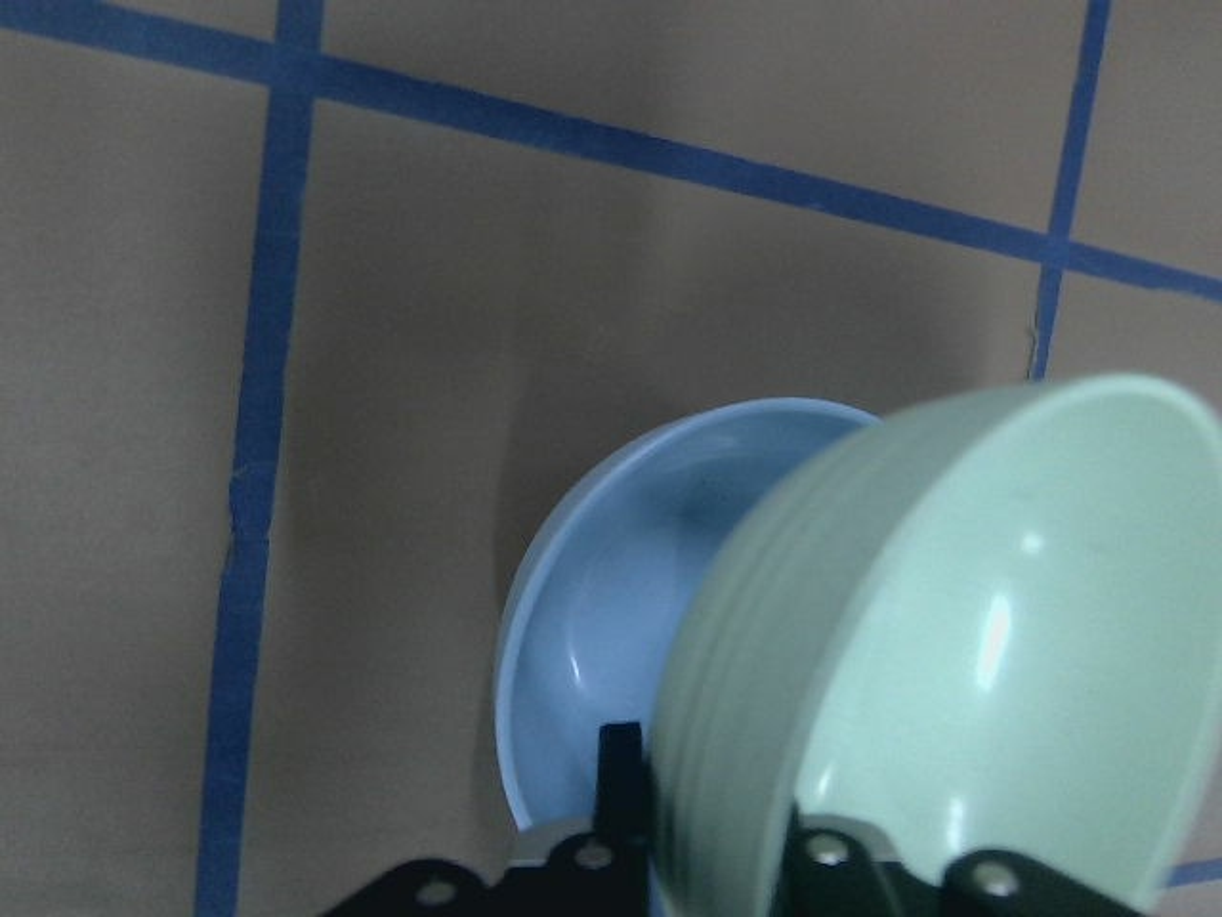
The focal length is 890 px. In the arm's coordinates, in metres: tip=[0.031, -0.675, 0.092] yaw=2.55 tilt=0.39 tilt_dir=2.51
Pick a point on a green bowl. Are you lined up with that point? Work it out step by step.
Green bowl: at (955, 650)
Where the gripper would land: (557, 652)
Gap right in the image ≈ 0.088 m
Gap up in the image ≈ 0.002 m
Image right, in the arm's axes = (cos(yaw), sin(yaw)) = (cos(2.55), sin(2.55)) = (-0.830, 0.558)
Image up, in the arm's axes = (-sin(yaw), cos(yaw)) = (-0.558, -0.830)
Move = gap right × image right + gap up × image up = 0.088 × (-0.830, 0.558) + 0.002 × (-0.558, -0.830) = (-0.074, 0.047) m
Target = tip + move = (0.031, -0.675) + (-0.074, 0.047) = (-0.043, -0.628) m
Length of the move = √((-0.074)² + 0.047²) = 0.088 m
Lined up (within 0.02 m)? 0.088 ≥ 0.02, so no
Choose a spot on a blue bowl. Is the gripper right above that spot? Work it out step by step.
Blue bowl: at (611, 650)
Where the gripper would land: (557, 652)
Gap right in the image ≈ 0.018 m
Gap up in the image ≈ -0.005 m
Image right, in the arm's axes = (cos(yaw), sin(yaw)) = (cos(2.55), sin(2.55)) = (-0.830, 0.558)
Image up, in the arm's axes = (-sin(yaw), cos(yaw)) = (-0.558, -0.830)
Move = gap right × image right + gap up × image up = 0.018 × (-0.830, 0.558) + (-0.005) × (-0.558, -0.830) = (-0.012, 0.014) m
Target = tip + move = (0.031, -0.675) + (-0.012, 0.014) = (0.019, -0.661) m
Length of the move = √((-0.012)² + 0.014²) = 0.018 m
Lined up (within 0.02 m)? 0.018 < 0.02, so yes
